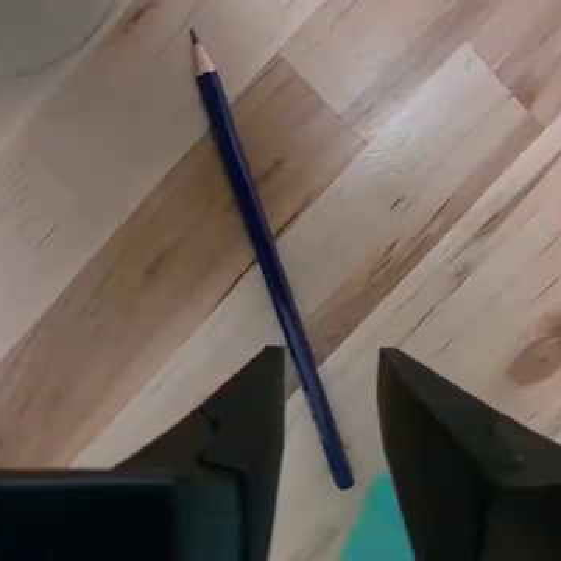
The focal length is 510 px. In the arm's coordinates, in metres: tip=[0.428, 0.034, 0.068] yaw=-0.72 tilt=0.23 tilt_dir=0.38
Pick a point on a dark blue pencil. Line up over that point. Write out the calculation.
Dark blue pencil: at (259, 250)
Where the gripper would land: (299, 307)
Error right in the picture ≈ -0.014 m
Error up in the picture ≈ 0.021 m
Picture right, in the arm's axes = (cos(yaw), sin(yaw)) = (cos(-0.72), sin(-0.72)) = (0.752, -0.659)
Picture up, in the arm's axes = (-sin(yaw), cos(yaw)) = (0.659, 0.752)
Move = error right * picture right + error up * picture up = -0.014 * (0.752, -0.659) + 0.021 * (0.659, 0.752) = (0.003, 0.025) m
Target = tip + move = (0.428, 0.034) + (0.003, 0.025) = (0.431, 0.059) m
Length of the move = sqrt(0.003^2 + 0.025^2) = 0.025 m
Lined up before the move (within 0.02 m)? 0.025 >= 0.02, so no
